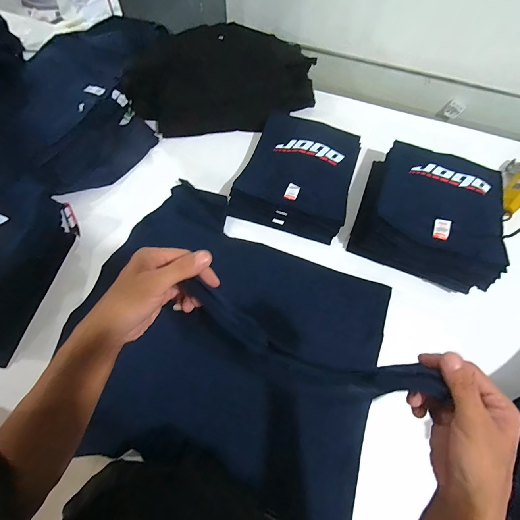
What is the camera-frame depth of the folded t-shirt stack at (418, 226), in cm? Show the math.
Edge pixels: (356, 216), (509, 264)
True size across the line of sight: about 41.8 cm
Size in the image = sqrt((509 - 356)^2 + (264 - 216)^2) = 160 px
Focal length: about 290 px
Depth = focal length * true size / size in the image = 290 * 41.8 / 160 = 75.8 cm
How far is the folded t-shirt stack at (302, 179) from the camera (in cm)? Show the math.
Edge pixels: (232, 185), (345, 219)
True size across the line of sight: about 33.9 cm
Size in the image = sqrt((345 - 232)^2 + (219 - 185)^2) = 118 px
Depth = focal length * true size / size in the image = 290 * 33.9 / 118 = 83.3 cm
